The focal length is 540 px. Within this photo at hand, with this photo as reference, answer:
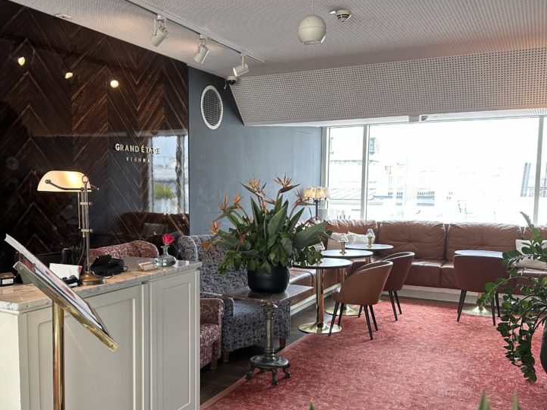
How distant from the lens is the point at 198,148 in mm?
5871

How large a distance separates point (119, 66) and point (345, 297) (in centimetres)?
294

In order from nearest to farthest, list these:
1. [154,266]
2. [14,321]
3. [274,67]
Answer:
[14,321]
[154,266]
[274,67]

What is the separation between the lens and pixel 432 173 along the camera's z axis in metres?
8.47

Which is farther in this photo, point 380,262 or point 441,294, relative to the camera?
point 441,294

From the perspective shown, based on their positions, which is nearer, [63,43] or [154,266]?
[154,266]

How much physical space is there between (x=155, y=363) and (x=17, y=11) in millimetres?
2669

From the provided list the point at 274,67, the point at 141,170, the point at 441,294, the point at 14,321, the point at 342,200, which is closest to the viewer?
the point at 14,321

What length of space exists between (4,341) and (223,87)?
15.8ft

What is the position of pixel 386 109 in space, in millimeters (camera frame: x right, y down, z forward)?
(1192, -1007, 5912)

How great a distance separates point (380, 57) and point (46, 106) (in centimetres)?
330

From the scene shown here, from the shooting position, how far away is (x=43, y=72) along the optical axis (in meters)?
3.93

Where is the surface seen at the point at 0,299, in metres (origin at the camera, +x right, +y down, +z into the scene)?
(-1.04, 0.36, 2.00)

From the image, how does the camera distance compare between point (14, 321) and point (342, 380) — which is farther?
point (342, 380)

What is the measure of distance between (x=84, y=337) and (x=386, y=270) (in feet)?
11.4

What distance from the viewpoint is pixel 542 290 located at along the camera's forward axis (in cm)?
389

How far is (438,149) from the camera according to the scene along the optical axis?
8.41 m

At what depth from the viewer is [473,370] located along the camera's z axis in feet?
14.5

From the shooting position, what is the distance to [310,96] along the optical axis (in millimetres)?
6124

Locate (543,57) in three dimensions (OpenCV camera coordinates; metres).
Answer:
(2.42, -1.32, 5.15)

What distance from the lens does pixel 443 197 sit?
8422 mm

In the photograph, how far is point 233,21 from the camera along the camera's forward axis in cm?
430

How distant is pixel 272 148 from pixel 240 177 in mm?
996
